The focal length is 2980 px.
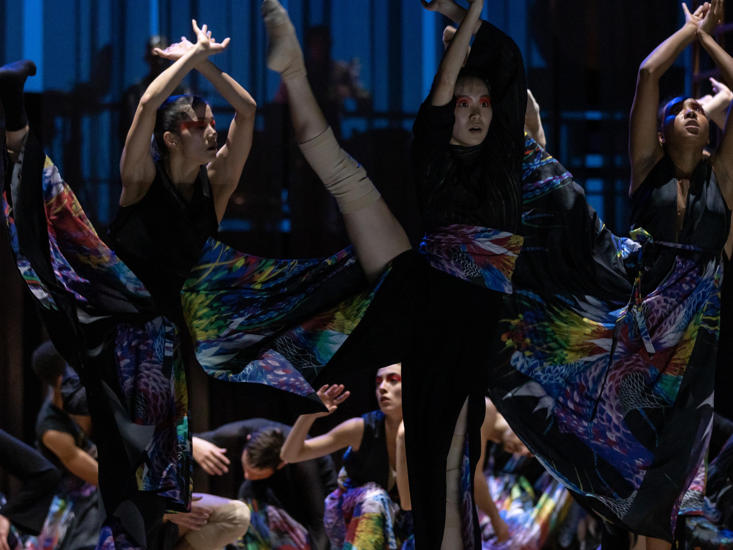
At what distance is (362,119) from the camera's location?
1453 centimetres

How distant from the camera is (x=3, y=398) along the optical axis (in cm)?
1396

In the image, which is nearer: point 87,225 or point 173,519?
point 87,225

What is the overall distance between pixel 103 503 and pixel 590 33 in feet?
25.9

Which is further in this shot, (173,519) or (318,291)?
(173,519)

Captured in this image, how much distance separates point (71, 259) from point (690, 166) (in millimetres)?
1835

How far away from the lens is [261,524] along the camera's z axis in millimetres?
12207

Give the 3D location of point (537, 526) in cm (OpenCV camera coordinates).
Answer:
(84, 123, 1453)

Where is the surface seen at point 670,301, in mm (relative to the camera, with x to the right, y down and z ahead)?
(850, 74, 8313)

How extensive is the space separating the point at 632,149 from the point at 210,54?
165cm

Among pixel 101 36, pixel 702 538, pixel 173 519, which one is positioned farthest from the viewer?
pixel 101 36

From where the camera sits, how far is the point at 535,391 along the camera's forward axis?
8.56 m

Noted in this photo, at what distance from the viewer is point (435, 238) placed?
22.7ft

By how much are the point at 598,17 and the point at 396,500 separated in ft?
16.2

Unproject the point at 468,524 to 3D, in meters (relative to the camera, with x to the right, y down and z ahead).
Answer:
(0.24, 0.57, 6.84)

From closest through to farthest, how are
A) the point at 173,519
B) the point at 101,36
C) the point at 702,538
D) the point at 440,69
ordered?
the point at 440,69 → the point at 173,519 → the point at 702,538 → the point at 101,36

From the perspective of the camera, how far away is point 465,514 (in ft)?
22.4

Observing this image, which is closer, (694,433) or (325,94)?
(694,433)

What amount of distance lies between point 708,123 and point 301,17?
560 centimetres

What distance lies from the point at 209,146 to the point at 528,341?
1.38 meters

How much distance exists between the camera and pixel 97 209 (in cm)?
1389

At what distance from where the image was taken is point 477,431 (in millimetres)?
6918

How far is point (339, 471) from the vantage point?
12441mm
